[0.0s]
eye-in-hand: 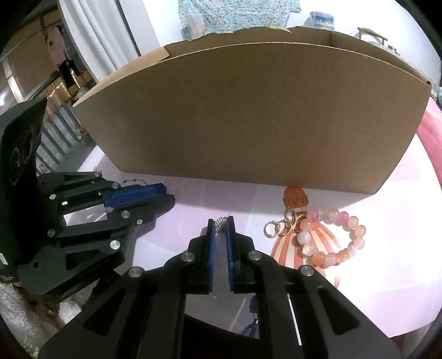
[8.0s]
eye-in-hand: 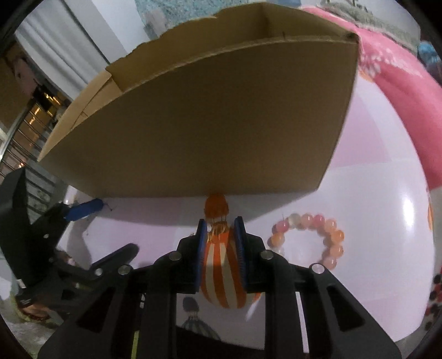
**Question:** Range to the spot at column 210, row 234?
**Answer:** 13.3 cm

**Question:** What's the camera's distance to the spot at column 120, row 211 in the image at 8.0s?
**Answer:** 18.0 cm

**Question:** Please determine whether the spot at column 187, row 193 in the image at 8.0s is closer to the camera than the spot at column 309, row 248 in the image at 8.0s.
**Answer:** nope

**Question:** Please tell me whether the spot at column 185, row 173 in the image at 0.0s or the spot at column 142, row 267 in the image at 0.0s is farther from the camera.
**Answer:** the spot at column 185, row 173 in the image at 0.0s

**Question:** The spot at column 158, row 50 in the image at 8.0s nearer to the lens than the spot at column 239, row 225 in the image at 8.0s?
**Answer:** nope

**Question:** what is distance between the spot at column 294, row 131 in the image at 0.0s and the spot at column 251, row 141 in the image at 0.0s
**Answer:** 2.8 cm

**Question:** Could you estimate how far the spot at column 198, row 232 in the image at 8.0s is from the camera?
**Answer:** 10.2 cm

